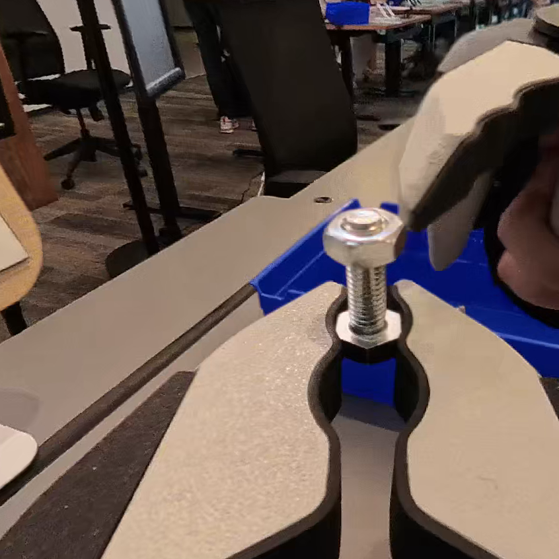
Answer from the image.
I want to know how far point x=116, y=177 is from the camera.
(A) 3.53m
(B) 5.90m
Answer:
A
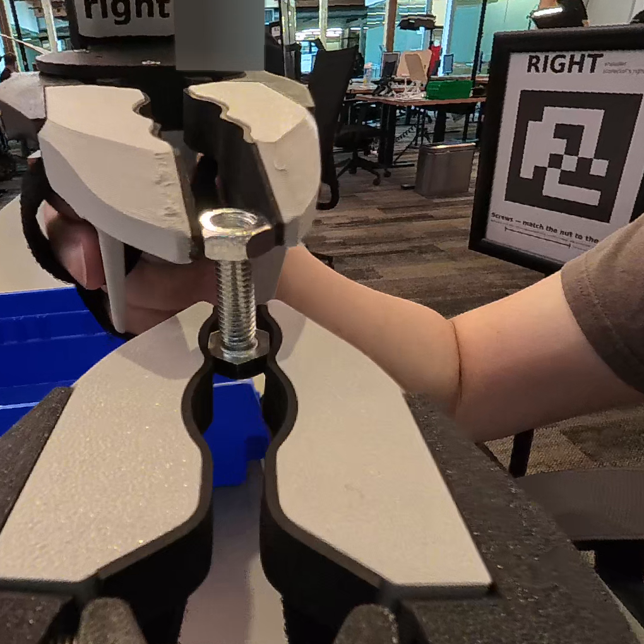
I want to know how far point x=126, y=372 is from the camera.
(A) 0.04m
(B) 0.43m
(C) 0.20m
(D) 0.09m
Answer:
D
